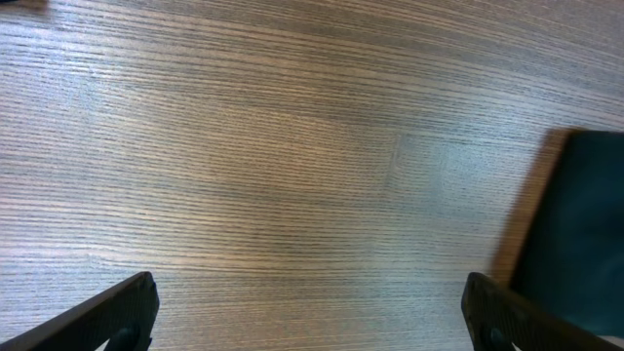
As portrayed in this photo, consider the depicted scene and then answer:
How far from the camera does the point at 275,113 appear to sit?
17.1 cm

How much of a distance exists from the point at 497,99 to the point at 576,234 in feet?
0.435

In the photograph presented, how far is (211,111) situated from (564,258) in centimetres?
28.1

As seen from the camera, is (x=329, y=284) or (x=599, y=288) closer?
(x=329, y=284)

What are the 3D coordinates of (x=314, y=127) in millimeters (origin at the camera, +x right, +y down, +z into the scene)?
(1, -28, 178)

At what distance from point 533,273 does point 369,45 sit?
8.63 inches

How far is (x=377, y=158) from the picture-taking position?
19.3 cm

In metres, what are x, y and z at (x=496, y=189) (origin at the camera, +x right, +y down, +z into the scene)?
(0.130, 0.009, 0.222)

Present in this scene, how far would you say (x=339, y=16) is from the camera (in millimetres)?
165

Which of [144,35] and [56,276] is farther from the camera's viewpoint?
[56,276]

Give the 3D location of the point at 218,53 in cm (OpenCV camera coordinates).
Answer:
(-4.6, -6.1, 15.6)

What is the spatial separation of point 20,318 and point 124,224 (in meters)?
0.076

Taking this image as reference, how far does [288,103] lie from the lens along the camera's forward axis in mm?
171

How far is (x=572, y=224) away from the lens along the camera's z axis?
23.9cm

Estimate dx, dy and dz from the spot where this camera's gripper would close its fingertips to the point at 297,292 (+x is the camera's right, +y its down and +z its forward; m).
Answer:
(-0.009, 0.042, 0.112)

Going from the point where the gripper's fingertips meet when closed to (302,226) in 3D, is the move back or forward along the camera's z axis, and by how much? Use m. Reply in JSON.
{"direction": "forward", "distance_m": 0.099}

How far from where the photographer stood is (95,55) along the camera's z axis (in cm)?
14.4

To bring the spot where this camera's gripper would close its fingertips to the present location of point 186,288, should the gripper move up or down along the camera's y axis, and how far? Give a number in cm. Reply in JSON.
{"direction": "down", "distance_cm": 3.3}

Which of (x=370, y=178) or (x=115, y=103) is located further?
(x=370, y=178)

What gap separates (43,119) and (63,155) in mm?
18

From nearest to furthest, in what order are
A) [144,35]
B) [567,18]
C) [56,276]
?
[144,35], [56,276], [567,18]

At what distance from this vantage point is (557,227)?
240mm

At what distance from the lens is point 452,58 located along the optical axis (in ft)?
0.612

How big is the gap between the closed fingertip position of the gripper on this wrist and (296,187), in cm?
9.5

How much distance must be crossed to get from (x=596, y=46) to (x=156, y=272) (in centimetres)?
31.3

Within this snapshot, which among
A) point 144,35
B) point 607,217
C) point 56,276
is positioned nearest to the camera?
point 144,35

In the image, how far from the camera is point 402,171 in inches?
7.88
